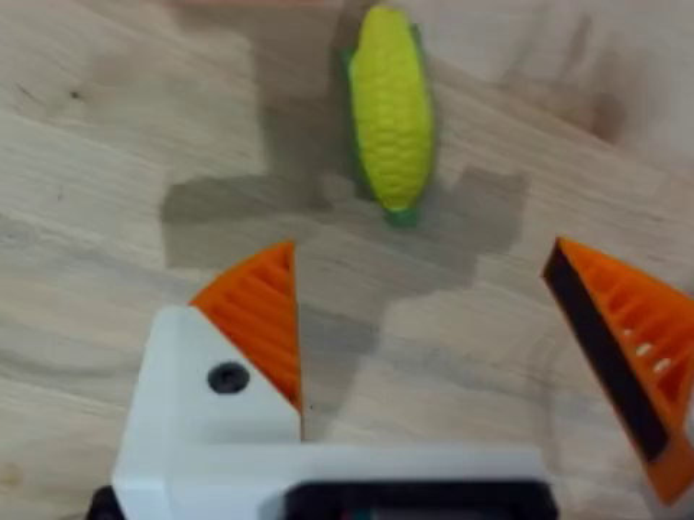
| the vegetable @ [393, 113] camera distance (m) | 0.226 |
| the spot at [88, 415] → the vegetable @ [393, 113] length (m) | 0.213 |
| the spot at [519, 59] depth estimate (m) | 0.263 |
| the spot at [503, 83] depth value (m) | 0.264 |
